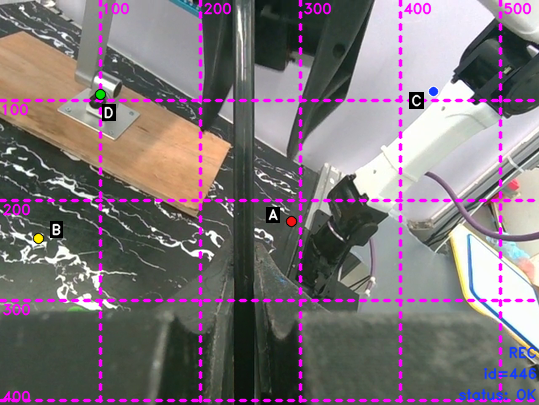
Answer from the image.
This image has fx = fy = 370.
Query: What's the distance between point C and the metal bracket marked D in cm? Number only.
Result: 62.1
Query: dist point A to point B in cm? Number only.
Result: 41.1
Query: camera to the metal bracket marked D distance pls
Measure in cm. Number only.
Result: 55.4
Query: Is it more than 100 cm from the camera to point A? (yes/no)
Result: no
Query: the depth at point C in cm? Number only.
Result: 74.2
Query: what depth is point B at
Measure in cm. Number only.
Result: 41.1
